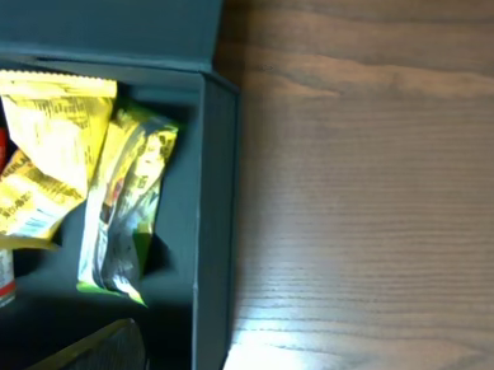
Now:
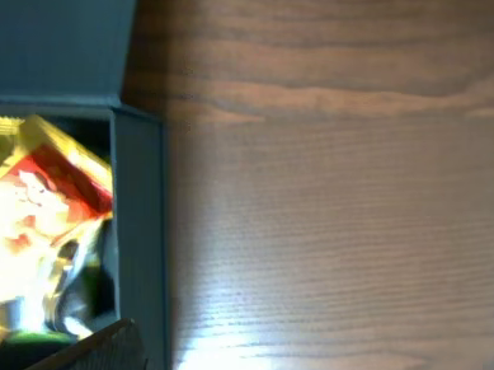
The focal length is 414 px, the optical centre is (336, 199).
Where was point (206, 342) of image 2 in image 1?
[266, 313]
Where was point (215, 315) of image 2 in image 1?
[276, 288]
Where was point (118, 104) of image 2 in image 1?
[209, 70]
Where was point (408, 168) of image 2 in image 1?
[481, 153]
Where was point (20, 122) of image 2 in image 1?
[115, 85]
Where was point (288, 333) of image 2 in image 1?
[346, 311]
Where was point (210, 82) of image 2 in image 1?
[287, 54]
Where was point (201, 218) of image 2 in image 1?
[269, 190]
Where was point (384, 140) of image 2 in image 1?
[458, 123]
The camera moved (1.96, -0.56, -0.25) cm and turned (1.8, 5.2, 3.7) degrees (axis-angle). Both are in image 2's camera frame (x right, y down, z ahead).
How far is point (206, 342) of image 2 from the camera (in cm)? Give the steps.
Match in image 1: (266, 313)
Lens distortion: small
Corrected for the turn = (266, 313) rotated by (-1.8, -5.2, -3.7) degrees = (234, 335)
Disparity in x = 234 - 206 = 28 px
Pixels from centre = 234 - 336 = -102 px
Depth = (focal length * move right - pixels from centre * move ahead) / disparity = (414 * 1.96 - (-102) * (-0.25)) / 28 = (811.44 - 25.5) / 28 = 785.94 / 28 = 28.1 cm
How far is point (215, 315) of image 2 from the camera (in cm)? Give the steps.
Match in image 1: (276, 288)
Lens distortion: small
Corrected for the turn = (276, 288) rotated by (-1.8, -5.2, -3.7) degrees = (243, 308)
Disparity in x = 243 - 215 = 28 px
Pixels from centre = 243 - 336 = -93 px
Depth = (focal length * move right - pixels from centre * move ahead) / disparity = (414 * 1.96 - (-93) * (-0.25)) / 28 = (811.44 - 23.25) / 28 = 788.19 / 28 = 28.1 cm
